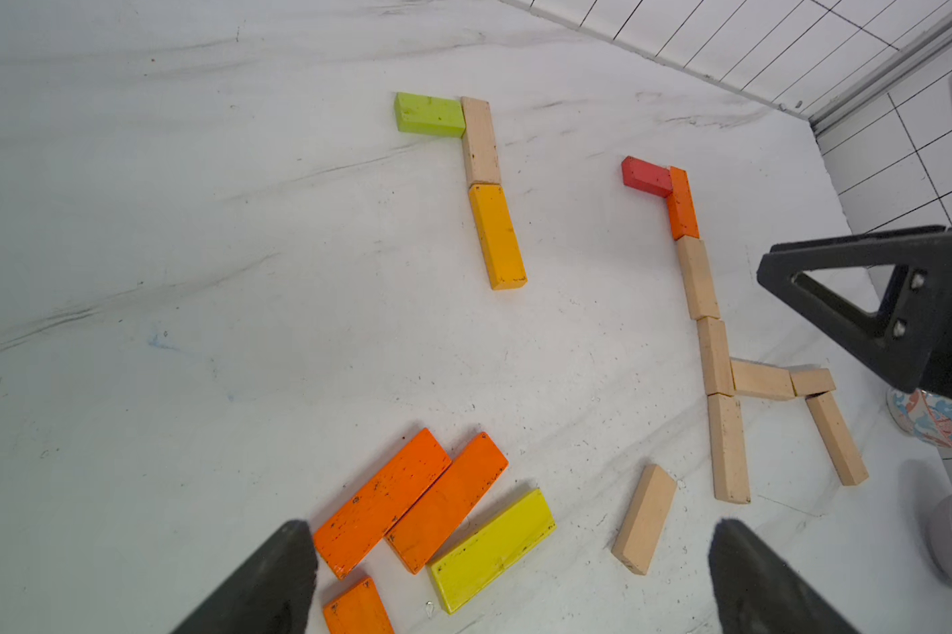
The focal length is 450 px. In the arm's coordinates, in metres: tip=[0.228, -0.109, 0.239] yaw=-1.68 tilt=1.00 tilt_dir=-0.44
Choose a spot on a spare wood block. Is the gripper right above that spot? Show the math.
Spare wood block: pixel (644, 518)
Going straight down, the gripper lands at: (340, 527)
Gap right in the picture ≈ 0.227 m
Gap up in the picture ≈ 0.005 m
Picture right, in the arm's axes = (cos(yaw), sin(yaw)) = (cos(-1.68), sin(-1.68)) = (-0.109, -0.994)
Picture up, in the arm's axes = (-sin(yaw), cos(yaw)) = (0.994, -0.109)
Move = gap right × picture right + gap up × picture up = 0.227 × (-0.109, -0.994) + 0.005 × (0.994, -0.109) = (-0.020, -0.226) m
Target = tip + move = (0.228, -0.109) + (-0.020, -0.226) = (0.208, -0.335) m
Distance to move = √((-0.020)² + (-0.226)²) = 0.227 m
Lined up (within 0.02 m)? 0.227 ≥ 0.02, so no
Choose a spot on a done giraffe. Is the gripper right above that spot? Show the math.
Done giraffe: pixel (715, 353)
Going straight down, the gripper lands at: (340, 527)
Gap right in the picture ≈ 0.338 m
Gap up in the picture ≈ 0.145 m
Picture right, in the arm's axes = (cos(yaw), sin(yaw)) = (cos(-1.68), sin(-1.68)) = (-0.109, -0.994)
Picture up, in the arm's axes = (-sin(yaw), cos(yaw)) = (0.994, -0.109)
Move = gap right × picture right + gap up × picture up = 0.338 × (-0.109, -0.994) + 0.145 × (0.994, -0.109) = (0.107, -0.352) m
Target = tip + move = (0.228, -0.109) + (0.107, -0.352) = (0.335, -0.461) m
Distance to move = √(0.107² + (-0.352)²) = 0.368 m
Lined up (within 0.02 m)? 0.368 ≥ 0.02, so no
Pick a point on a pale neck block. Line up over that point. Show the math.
Pale neck block: pixel (479, 141)
Going straight down, the gripper lands at: (340, 527)
Gap right in the picture ≈ 0.078 m
Gap up in the picture ≈ 0.298 m
Picture right, in the arm's axes = (cos(yaw), sin(yaw)) = (cos(-1.68), sin(-1.68)) = (-0.109, -0.994)
Picture up, in the arm's axes = (-sin(yaw), cos(yaw)) = (0.994, -0.109)
Move = gap right × picture right + gap up × picture up = 0.078 × (-0.109, -0.994) + 0.298 × (0.994, -0.109) = (0.288, -0.110) m
Target = tip + move = (0.228, -0.109) + (0.288, -0.110) = (0.516, -0.219) m
Distance to move = √(0.288² + (-0.110)²) = 0.308 m
Lined up to begin with (within 0.02 m)? 0.308 ≥ 0.02, so no
